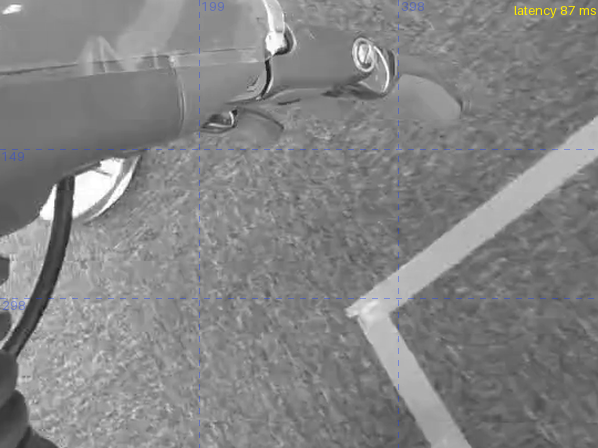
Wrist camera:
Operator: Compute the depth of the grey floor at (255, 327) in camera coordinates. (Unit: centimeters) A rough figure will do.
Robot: Roughly 74 cm.
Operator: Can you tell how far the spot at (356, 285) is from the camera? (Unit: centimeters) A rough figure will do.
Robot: Roughly 68 cm.
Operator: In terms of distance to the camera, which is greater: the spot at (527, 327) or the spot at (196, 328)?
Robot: The spot at (196, 328).
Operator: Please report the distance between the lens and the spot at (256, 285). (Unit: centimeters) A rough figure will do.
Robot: Roughly 76 cm.
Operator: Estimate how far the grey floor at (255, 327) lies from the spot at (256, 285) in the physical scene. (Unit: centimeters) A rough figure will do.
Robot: Roughly 6 cm.
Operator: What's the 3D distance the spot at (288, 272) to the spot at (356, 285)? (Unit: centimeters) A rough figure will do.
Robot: Roughly 11 cm.
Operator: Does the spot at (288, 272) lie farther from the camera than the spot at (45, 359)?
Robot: Nope.
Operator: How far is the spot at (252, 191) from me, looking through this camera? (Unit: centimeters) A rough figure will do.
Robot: Roughly 81 cm.
